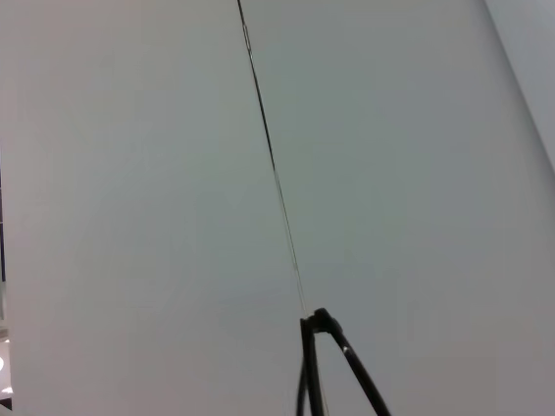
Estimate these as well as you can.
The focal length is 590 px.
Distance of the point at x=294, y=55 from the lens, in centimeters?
Around 82.6cm

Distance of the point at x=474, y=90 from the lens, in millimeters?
Around 784mm

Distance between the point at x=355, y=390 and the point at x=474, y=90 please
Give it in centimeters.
Around 41.5cm

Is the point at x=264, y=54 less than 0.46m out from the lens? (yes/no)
No

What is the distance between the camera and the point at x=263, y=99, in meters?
Around 0.817m

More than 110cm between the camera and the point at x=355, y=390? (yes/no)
No

